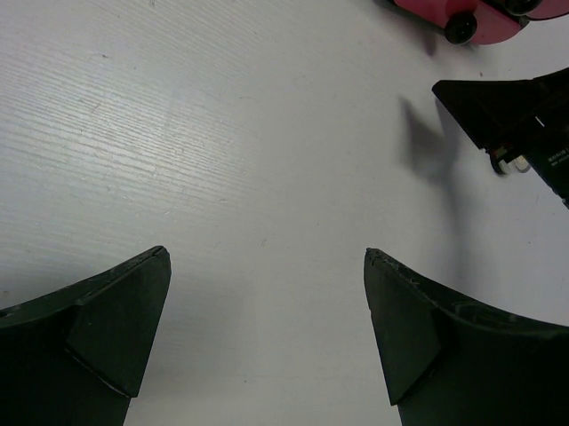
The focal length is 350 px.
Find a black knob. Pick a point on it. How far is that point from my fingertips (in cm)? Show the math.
Where the fingertips would meet: at (265, 255), depth ≈ 14.9 cm
Black knob: at (460, 27), depth ≈ 35.5 cm
Forward = object depth - fingertip depth = 35.5 - 14.9 = 20.6 cm
Right of the fingertips ≈ 19.4 cm
Down from the fingertips ≈ -21.2 cm
Distance = √(forward² + right² + down²) = √(20.6² + 19.4² + (-21.2)²) = 35.4 cm
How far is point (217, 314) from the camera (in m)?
0.269
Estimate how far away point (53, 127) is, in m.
0.210
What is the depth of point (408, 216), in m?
0.380
